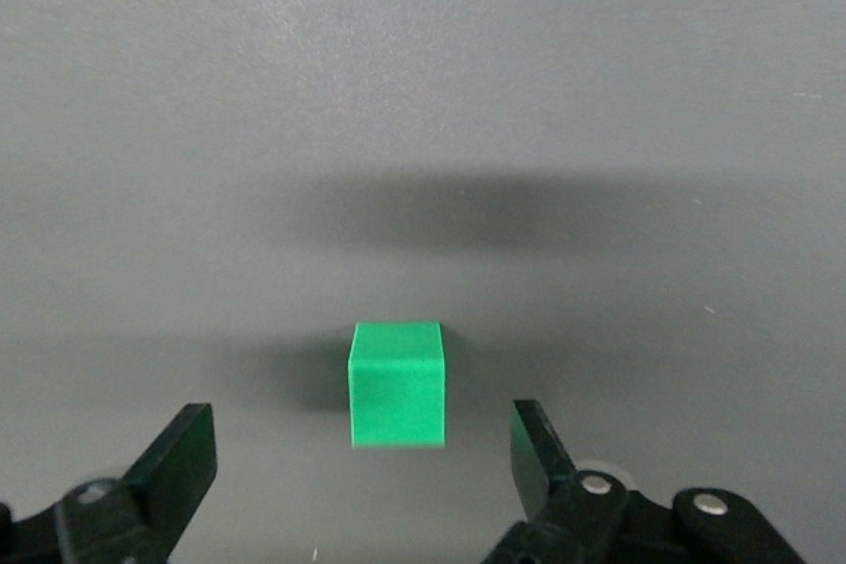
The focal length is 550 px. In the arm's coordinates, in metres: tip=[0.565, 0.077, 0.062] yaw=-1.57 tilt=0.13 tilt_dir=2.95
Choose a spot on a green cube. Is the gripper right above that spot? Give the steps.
Green cube: at (396, 363)
Spot straight below the gripper: (372, 391)
Gap right in the picture ≈ 0.009 m
Gap up in the picture ≈ 0.010 m
Picture right, in the arm's axes = (cos(yaw), sin(yaw)) = (cos(-1.57), sin(-1.57)) = (0.001, -1.000)
Picture up, in the arm's axes = (-sin(yaw), cos(yaw)) = (1.000, 0.001)
Move = gap right * picture right + gap up * picture up = 0.009 * (0.001, -1.000) + 0.010 * (1.000, 0.001) = (0.010, -0.009) m
Goal = tip + move = (0.565, 0.077) + (0.010, -0.009) = (0.575, 0.068) m
Length of the move = sqrt(0.010^2 + (-0.009)^2) = 0.013 m
Lined up (within 0.02 m)? 0.013 < 0.02, so yes
